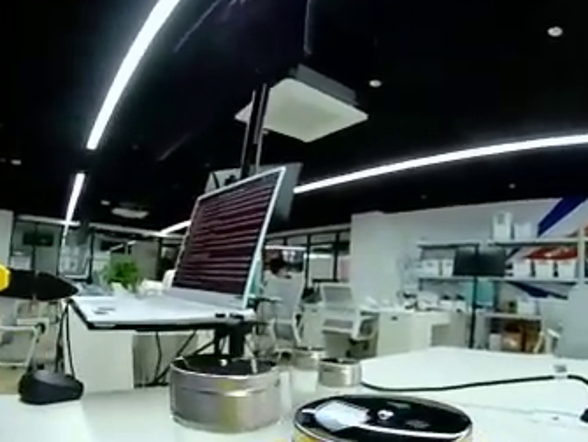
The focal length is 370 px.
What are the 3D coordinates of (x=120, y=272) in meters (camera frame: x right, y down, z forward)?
(-1.420, 0.350, 2.736)

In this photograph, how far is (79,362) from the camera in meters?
1.613

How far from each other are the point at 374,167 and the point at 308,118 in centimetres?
138.0

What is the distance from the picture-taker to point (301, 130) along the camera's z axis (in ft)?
12.228

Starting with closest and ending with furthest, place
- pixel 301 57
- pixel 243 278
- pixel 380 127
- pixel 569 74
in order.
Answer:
pixel 301 57, pixel 243 278, pixel 569 74, pixel 380 127

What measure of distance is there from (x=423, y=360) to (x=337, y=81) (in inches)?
109.86

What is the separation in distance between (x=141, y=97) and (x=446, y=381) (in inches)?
144.70

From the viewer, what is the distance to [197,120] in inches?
29.66

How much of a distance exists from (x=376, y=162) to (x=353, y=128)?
89.4 cm

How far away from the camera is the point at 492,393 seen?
1.652 ft

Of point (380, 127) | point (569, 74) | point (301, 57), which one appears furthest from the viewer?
point (380, 127)

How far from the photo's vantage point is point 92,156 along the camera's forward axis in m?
4.418

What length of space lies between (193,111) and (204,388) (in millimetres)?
732

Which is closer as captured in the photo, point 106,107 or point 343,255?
point 106,107

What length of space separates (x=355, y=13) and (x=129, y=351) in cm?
252.1

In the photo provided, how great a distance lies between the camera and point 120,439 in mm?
300

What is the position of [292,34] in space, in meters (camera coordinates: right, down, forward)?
(-0.018, -0.294, 0.532)

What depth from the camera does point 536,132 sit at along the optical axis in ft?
10.922

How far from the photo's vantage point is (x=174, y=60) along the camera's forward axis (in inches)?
37.91

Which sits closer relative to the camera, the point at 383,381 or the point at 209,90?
the point at 383,381

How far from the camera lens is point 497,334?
447.1cm

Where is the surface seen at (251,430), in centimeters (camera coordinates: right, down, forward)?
(-2.2, 8.8, 14.0)

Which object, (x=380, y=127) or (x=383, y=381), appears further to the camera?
(x=380, y=127)
